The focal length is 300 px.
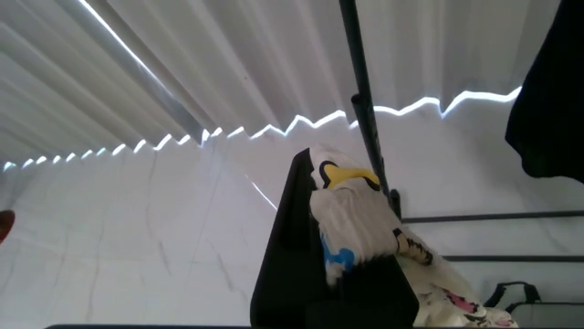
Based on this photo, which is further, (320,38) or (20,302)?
(20,302)

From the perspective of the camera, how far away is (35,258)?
5.634 feet

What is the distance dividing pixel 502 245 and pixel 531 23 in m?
0.747

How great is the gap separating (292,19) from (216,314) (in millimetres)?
1174

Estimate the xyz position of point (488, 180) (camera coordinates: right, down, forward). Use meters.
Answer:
(0.739, 0.047, 1.091)

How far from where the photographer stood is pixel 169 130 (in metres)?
1.744

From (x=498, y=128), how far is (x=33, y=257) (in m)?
2.516

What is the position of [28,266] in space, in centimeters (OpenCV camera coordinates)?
(-151.8, 57.1, 169.8)

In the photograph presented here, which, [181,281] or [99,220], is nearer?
[181,281]

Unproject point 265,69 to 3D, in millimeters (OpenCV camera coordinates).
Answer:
(-109, -425, 1285)

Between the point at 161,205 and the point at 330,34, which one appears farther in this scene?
the point at 161,205

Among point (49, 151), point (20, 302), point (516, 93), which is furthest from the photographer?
point (49, 151)

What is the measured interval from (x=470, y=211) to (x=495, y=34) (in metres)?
0.637

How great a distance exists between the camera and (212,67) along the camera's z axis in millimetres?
1290

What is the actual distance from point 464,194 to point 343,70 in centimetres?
67.6

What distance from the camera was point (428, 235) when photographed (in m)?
1.072

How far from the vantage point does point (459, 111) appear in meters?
1.274

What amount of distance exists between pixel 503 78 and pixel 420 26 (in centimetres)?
43.1

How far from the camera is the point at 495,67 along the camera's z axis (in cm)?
114.0

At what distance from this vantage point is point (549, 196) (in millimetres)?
994

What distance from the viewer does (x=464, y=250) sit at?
1006 millimetres

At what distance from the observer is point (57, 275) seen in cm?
157.7

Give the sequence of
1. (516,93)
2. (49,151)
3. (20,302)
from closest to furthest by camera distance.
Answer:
(516,93), (20,302), (49,151)
